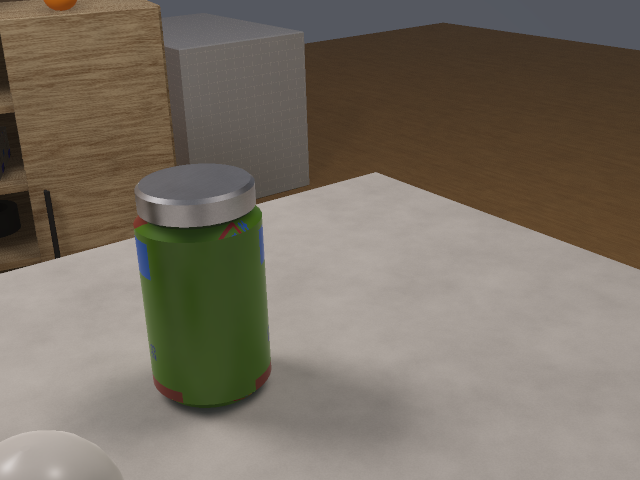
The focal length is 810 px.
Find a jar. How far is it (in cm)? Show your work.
Position in the image: (203, 283)
Edges: (190, 164), (220, 406)
Apparent size = √((220 − 190)² + (406 − 164)²) = 244 px
Physical size ≈ 12.6 cm
Distance from the camera = focal length × physical size ÷ apparent size = 810 × 12.6 ÷ 244 = 41.8 cm
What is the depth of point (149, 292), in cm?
40.5
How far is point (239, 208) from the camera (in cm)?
39.1
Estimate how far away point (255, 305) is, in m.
0.413
